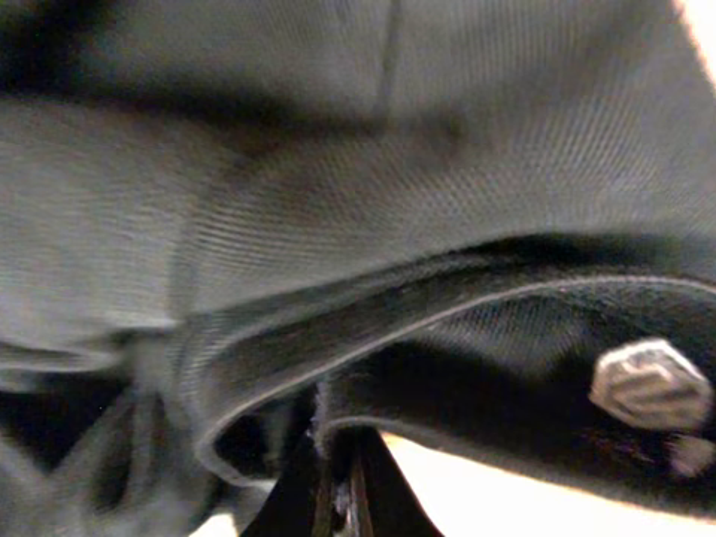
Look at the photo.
the spot at pixel <114, 102> observed depth:
7.5cm
sensor-to-spot at pixel <137, 351> distance:
9.3cm
Euclidean distance the spot at pixel <657, 448> to the spot at pixel <114, 102>:
11.5cm
distance camera to the spot at pixel <469, 424>:
8.8cm
the spot at pixel <657, 448> distance to camera:
9.3cm
the spot at pixel <272, 199> distance from lens:
6.9cm
the spot at pixel <464, 324> observed depth:
8.4cm
